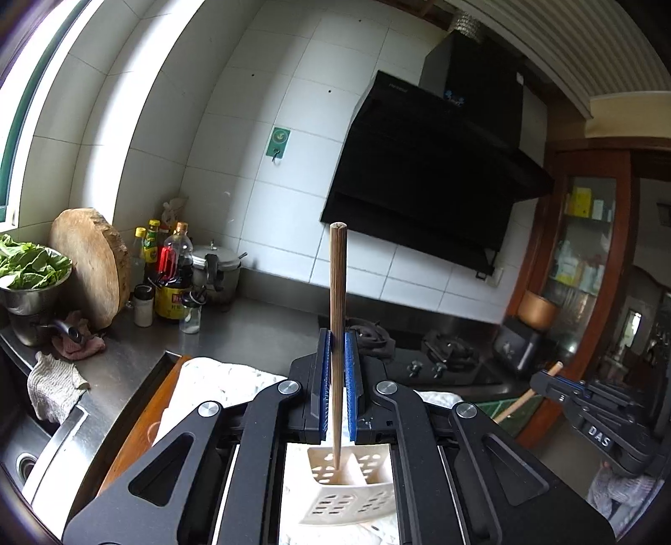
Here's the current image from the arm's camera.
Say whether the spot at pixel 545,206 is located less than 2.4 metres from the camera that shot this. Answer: Yes
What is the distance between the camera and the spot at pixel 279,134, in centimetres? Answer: 95.5
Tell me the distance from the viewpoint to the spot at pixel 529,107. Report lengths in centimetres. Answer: 104.7
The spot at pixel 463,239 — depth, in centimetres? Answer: 111.6
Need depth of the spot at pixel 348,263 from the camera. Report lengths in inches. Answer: 44.6
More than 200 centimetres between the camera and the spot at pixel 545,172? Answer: No
